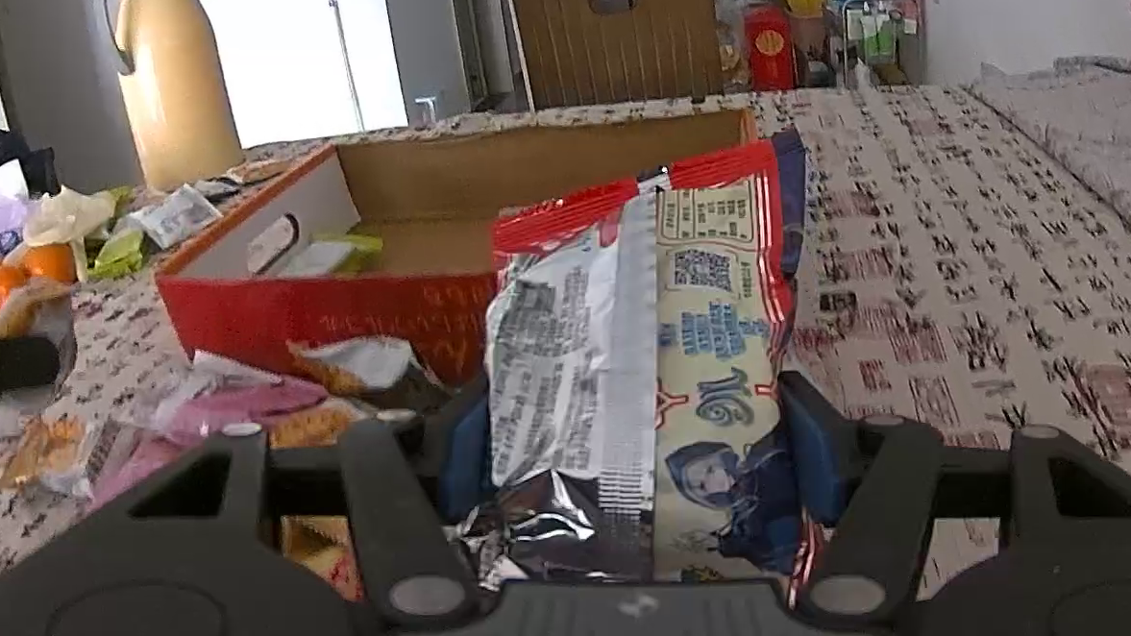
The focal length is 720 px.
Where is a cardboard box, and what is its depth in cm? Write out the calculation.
Pixel: (609, 24)
Opposite edges: (517, 38), (714, 14)
Apparent size = sqrt((714 - 517)^2 + (38 - 14)^2) = 198 px
Physical size ≈ 37.1 cm
Distance = focal length * physical size / apparent size = 720 * 37.1 / 198 = 134.9 cm
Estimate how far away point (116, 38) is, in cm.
64.5
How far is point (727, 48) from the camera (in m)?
1.958
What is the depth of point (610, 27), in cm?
130.0
